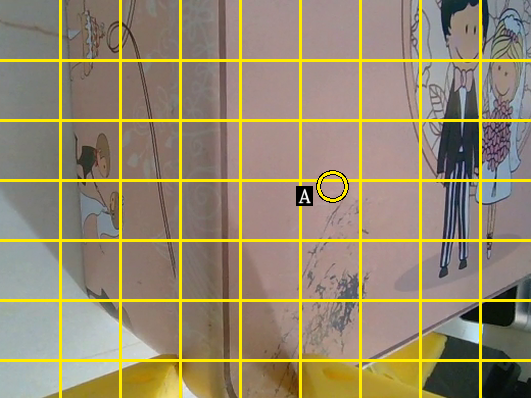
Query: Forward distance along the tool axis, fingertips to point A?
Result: 22mm
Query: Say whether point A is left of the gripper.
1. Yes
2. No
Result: 2
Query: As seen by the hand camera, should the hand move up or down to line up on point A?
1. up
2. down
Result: 1
